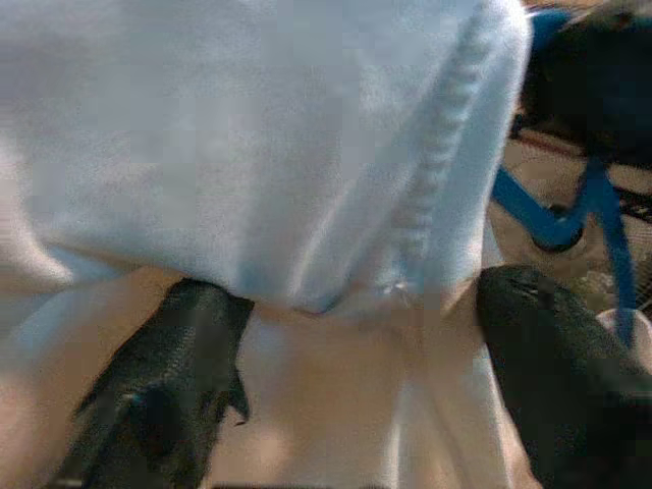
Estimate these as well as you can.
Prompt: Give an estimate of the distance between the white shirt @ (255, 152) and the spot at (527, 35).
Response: ~5.3 centimetres

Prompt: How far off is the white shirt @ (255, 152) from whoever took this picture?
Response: ~7.3 centimetres

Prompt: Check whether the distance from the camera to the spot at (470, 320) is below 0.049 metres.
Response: No

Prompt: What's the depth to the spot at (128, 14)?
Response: ~6.6 centimetres

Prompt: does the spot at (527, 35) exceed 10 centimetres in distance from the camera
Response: No

